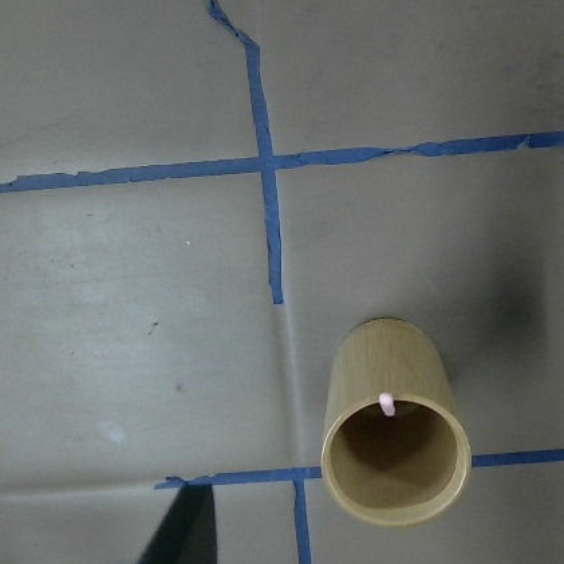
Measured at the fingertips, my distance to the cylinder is 25 cm.
